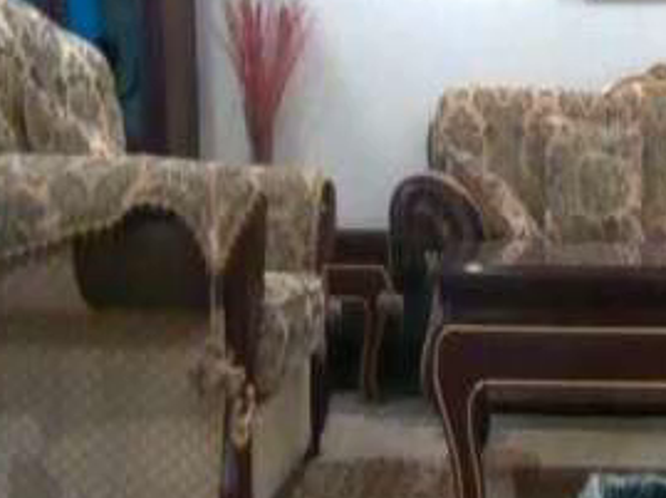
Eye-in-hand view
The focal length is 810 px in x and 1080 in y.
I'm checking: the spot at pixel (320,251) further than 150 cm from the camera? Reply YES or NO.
YES
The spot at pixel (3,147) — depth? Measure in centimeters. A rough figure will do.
193 cm
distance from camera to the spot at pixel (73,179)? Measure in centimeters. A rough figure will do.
156 cm
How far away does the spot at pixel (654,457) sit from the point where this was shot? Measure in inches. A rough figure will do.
91 in
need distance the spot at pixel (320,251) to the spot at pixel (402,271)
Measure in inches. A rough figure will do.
22 in
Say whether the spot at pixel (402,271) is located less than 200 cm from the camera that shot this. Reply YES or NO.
NO
